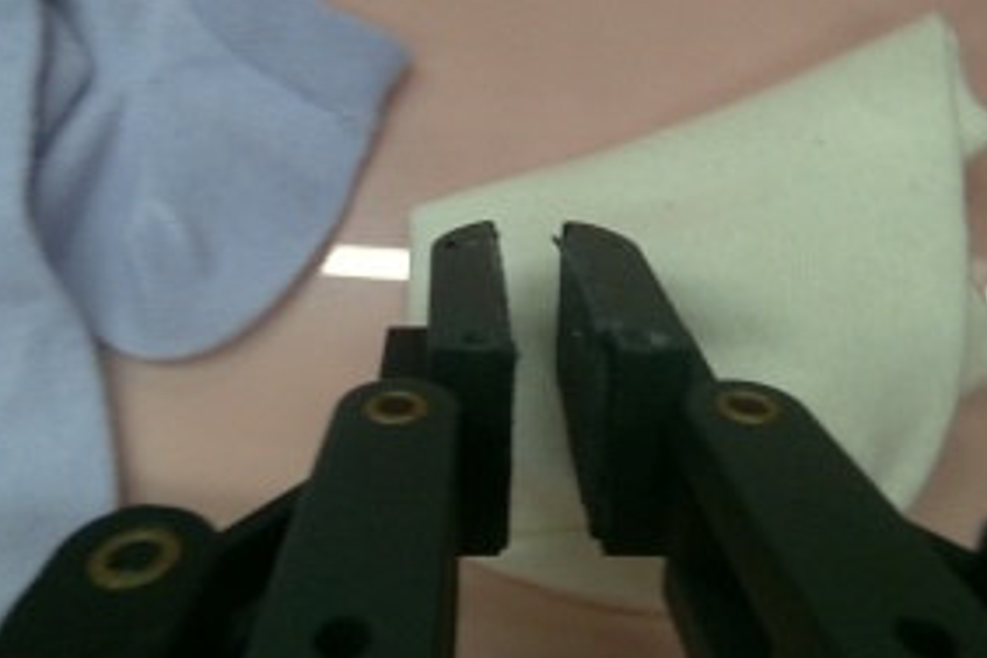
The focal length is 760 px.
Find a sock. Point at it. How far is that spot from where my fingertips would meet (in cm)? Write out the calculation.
Where the fingertips would meet: pixel (527, 296), depth ≈ 11.2 cm
Sock: pixel (208, 141), depth ≈ 13.6 cm
Ahead = object depth − fingertip depth = 13.6 − 11.2 = 2.4 cm
Right of the fingertips ≈ -5.5 cm
Down from the fingertips ≈ -2.6 cm
Distance = √(ahead² + right² + down²) = √(2.4² + (-5.5)² + (-2.6)²) = 6.5 cm
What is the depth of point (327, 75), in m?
0.14
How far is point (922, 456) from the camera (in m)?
0.09
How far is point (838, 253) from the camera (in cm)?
9.6
